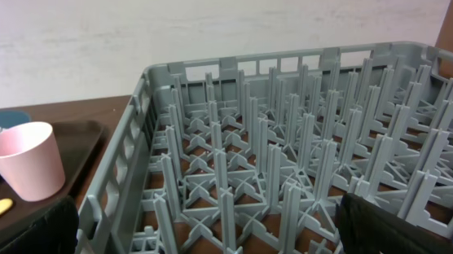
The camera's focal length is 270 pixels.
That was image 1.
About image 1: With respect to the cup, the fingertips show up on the right side of the frame.
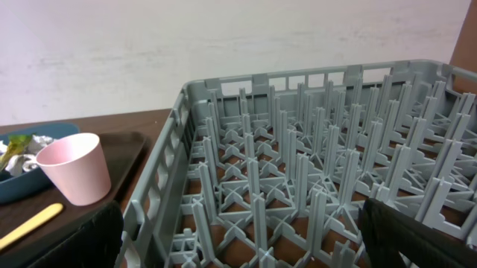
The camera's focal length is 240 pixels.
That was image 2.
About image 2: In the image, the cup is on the left.
